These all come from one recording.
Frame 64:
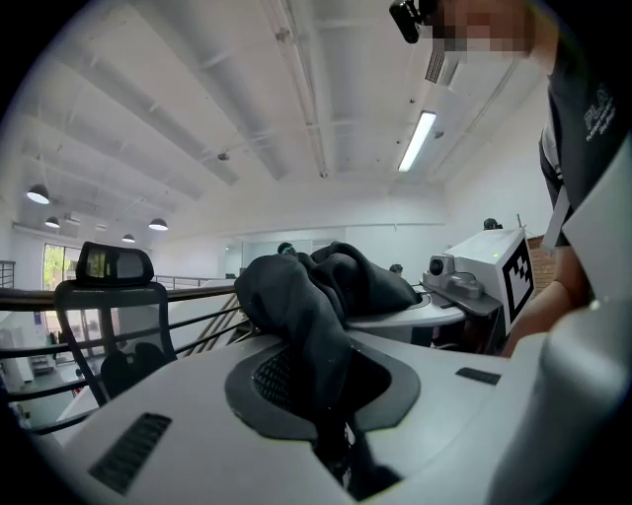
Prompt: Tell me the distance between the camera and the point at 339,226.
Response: Its depth is about 10.4 feet.

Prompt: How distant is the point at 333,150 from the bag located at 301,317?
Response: Approximately 10.3 feet.

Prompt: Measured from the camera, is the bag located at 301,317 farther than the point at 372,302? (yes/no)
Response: No

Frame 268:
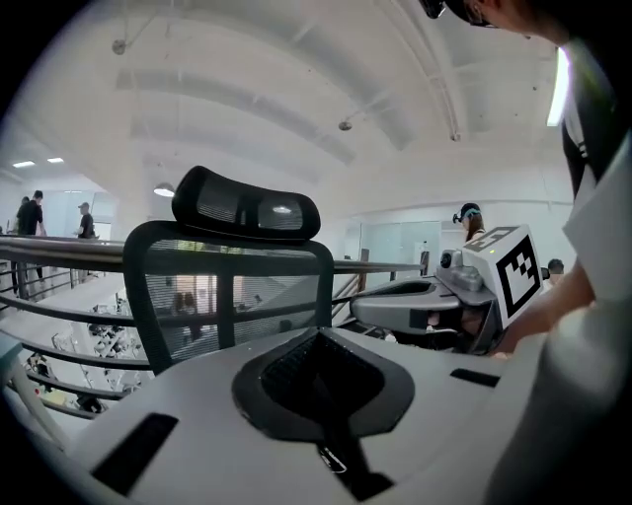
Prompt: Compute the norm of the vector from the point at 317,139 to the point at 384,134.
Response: 4.6 feet

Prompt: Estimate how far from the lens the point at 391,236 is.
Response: About 13.7 feet from the camera.

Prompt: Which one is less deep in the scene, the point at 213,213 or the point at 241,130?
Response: The closer one is the point at 213,213.

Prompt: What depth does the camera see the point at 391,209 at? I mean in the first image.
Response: Maybe 9.7 feet.

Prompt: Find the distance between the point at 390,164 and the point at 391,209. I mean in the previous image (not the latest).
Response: About 3.2 feet apart.

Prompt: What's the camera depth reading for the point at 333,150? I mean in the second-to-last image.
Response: Its depth is about 8.2 feet.

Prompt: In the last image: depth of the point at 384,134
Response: About 7.4 feet from the camera.

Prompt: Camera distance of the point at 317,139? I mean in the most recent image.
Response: About 9.1 feet.

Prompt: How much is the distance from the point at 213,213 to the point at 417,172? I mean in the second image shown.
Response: About 11.1 feet, straight-line.

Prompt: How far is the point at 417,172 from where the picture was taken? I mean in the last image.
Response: Close to 7.8 feet.

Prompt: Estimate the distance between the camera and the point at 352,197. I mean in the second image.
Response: It's roughly 11.7 feet from the lens.

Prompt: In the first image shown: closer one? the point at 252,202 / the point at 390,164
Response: The point at 390,164 is closest.

